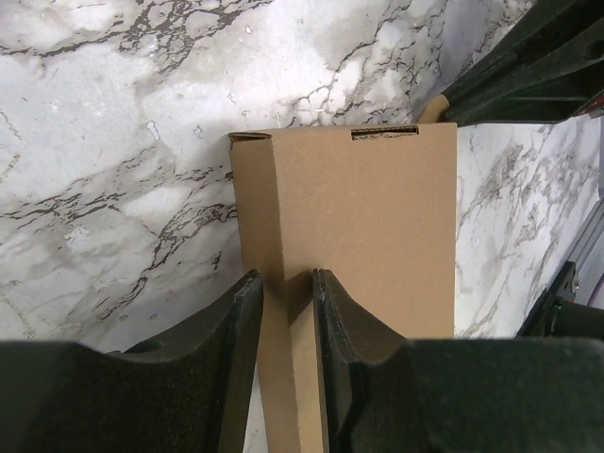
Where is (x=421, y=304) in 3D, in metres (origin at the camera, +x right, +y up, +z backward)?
(0.065, -0.041, -0.208)

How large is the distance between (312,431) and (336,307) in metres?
0.090

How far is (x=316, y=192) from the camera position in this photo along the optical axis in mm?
143

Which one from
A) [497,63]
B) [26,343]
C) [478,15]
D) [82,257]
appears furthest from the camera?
[478,15]

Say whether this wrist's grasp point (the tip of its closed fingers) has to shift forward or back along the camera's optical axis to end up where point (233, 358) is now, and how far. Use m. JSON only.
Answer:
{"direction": "back", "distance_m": 0.063}

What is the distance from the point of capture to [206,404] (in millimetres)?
64

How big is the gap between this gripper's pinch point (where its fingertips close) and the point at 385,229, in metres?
0.056

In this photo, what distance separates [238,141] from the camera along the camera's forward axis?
0.501ft

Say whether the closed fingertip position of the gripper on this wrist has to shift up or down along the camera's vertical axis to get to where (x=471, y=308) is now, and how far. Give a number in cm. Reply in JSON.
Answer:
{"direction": "down", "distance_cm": 5.0}

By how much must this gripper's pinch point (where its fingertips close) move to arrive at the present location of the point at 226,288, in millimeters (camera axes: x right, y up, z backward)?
(-27, -6, -11)

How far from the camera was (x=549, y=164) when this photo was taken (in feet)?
1.375

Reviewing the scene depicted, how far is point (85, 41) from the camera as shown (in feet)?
0.377

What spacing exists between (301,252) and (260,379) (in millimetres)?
74

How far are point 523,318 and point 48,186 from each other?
477 mm

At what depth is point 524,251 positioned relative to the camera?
40.3cm

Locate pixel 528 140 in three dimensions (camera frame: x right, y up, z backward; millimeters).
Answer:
(224, 92, -368)

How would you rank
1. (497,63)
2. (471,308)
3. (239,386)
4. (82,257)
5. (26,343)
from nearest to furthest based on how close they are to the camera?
(26,343) → (239,386) → (82,257) → (497,63) → (471,308)

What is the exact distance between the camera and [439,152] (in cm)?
19.9

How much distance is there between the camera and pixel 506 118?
0.762 ft

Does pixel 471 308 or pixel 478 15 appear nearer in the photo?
pixel 478 15

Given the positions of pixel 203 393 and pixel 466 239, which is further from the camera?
pixel 466 239

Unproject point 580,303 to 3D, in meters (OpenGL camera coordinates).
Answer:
(0.450, -0.118, -0.598)

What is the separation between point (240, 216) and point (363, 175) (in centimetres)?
5.6

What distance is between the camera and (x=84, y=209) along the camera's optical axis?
121mm

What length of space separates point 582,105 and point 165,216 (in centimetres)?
24.1

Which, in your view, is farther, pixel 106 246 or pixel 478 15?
pixel 478 15
